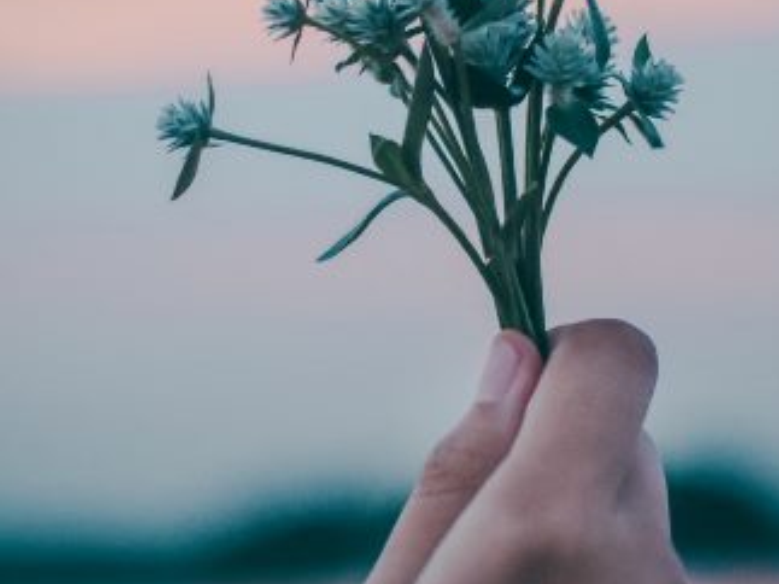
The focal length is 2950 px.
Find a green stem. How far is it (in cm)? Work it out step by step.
Position in the image: (297, 153)
Opposite edges: (211, 131), (389, 179)
Apparent size = √((389 - 211)² + (179 - 131)²) = 184 px
Physical size ≈ 4.0 cm
Depth = focal length × physical size / apparent size = 2950 × 4.0 / 184 = 64.1 cm
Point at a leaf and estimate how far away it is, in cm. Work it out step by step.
Position in the image: (418, 112)
Opposite edges: (413, 172), (428, 47)
Apparent size = √((428 - 413)² + (172 - 47)²) = 126 px
Physical size ≈ 2.7 cm
Depth = focal length × physical size / apparent size = 2950 × 2.7 / 126 = 63.2 cm
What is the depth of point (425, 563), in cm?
64.0
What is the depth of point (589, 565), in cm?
62.8
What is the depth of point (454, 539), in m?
0.627
